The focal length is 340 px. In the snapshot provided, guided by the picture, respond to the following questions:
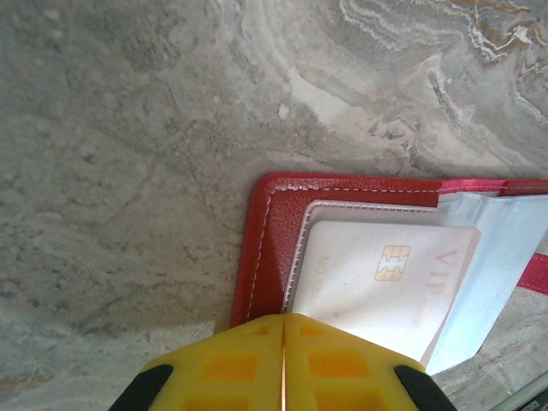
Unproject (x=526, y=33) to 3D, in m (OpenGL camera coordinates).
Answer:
(0.075, 0.052, -0.101)

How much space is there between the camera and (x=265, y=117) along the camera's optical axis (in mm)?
69

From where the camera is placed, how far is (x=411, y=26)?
0.256ft

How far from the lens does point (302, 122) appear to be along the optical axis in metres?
0.074

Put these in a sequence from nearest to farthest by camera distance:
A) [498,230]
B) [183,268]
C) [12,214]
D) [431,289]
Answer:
[12,214], [183,268], [431,289], [498,230]

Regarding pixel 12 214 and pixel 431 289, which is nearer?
pixel 12 214

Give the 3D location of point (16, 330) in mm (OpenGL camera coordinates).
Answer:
(-48, -23, -61)

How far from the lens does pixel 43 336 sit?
64mm

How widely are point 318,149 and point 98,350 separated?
0.066m

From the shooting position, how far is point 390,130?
0.088 metres

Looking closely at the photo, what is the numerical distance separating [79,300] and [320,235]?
54 mm

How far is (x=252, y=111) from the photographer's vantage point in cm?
6.7

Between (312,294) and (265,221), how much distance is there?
27 millimetres

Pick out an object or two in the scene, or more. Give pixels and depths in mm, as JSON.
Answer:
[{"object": "credit card", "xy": [385, 274], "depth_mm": 96}, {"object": "card holder", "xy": [264, 231], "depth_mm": 78}]

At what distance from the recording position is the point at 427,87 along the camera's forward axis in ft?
0.292

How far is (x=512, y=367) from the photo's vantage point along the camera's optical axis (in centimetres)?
26.8

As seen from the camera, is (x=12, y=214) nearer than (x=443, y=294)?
Yes

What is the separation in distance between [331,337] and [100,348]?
0.164ft
